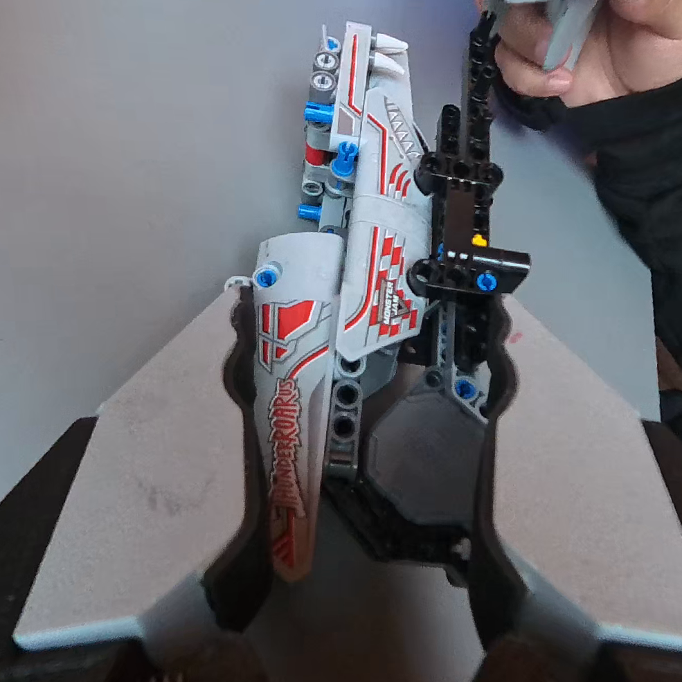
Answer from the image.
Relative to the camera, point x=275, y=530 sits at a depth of 129 mm.
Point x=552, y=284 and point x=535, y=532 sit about 245 mm from each other.
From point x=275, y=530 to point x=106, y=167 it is 117 mm.
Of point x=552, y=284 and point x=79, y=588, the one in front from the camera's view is point x=79, y=588.
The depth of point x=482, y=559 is 72 mm.
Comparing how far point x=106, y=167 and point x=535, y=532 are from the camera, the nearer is point x=535, y=532.
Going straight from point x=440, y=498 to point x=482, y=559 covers 61 mm.
